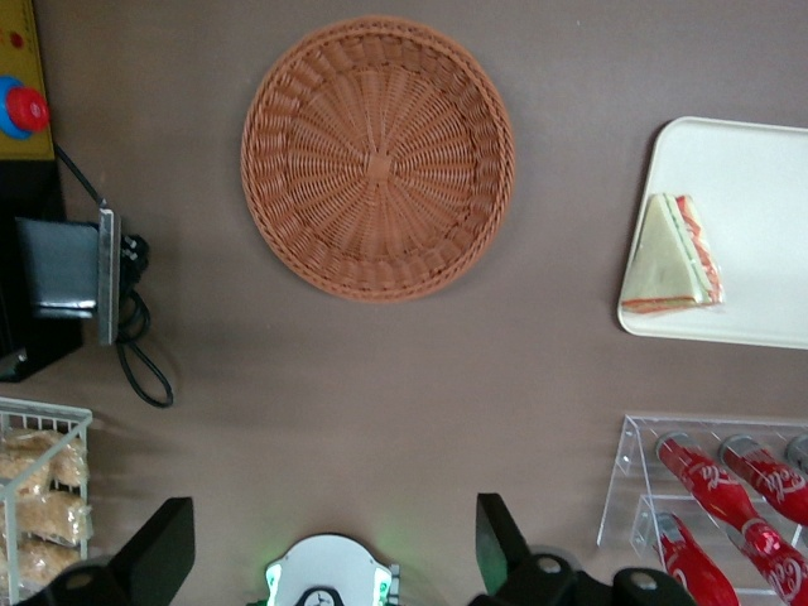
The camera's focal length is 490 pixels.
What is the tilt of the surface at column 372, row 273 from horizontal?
43°
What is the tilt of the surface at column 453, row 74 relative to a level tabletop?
59°
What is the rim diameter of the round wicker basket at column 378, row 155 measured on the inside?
0.277 meters
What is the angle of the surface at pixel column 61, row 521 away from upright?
80°
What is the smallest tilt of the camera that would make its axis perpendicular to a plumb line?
74°
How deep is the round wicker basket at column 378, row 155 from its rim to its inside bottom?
0.043 meters
